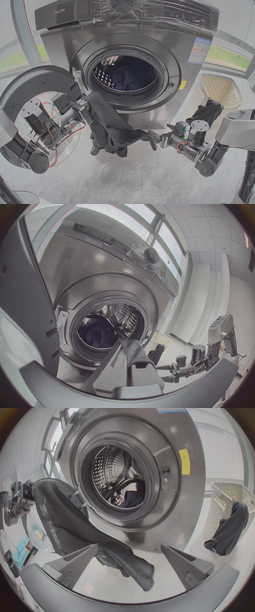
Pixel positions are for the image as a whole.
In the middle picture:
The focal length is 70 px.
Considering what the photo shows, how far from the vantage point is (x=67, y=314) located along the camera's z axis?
0.150 meters

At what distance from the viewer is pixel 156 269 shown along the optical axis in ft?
0.722

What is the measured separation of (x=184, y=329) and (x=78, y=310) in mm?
2563

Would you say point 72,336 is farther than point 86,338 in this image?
No

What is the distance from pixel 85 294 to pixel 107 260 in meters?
0.103

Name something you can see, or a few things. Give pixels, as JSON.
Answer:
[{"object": "wall", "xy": [202, 297]}]

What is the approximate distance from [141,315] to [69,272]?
0.286 m

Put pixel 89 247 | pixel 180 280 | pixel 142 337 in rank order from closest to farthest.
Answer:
pixel 89 247
pixel 142 337
pixel 180 280

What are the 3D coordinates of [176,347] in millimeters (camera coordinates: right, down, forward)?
(1182, 1004, 1272)

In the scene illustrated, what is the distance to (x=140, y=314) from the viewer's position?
0.945ft

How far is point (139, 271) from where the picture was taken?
200mm

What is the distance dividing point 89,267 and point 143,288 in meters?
0.180

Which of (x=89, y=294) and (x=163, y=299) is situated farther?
(x=163, y=299)

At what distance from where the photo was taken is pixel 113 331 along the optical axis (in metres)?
0.578

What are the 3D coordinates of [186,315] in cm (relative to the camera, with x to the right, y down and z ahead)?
(187.7, 30.5, 173.0)

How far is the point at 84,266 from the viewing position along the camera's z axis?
0.131m

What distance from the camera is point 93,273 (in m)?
0.149

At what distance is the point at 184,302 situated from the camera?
1857 millimetres
